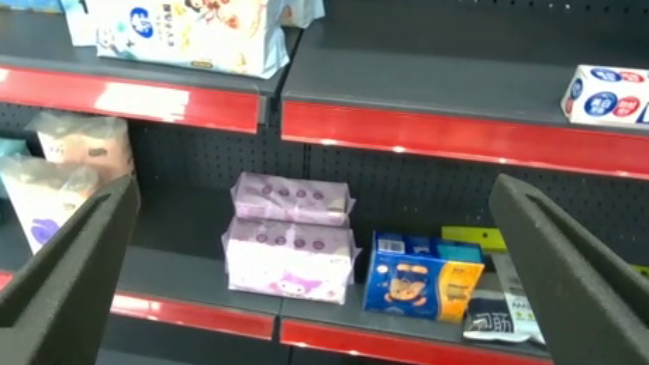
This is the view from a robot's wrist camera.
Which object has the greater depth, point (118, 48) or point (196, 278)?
point (196, 278)
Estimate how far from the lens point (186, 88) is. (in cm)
~47.7 cm
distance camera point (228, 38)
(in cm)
~47.6 cm
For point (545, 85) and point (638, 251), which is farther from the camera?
point (638, 251)
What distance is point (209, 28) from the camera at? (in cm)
~47.2 cm
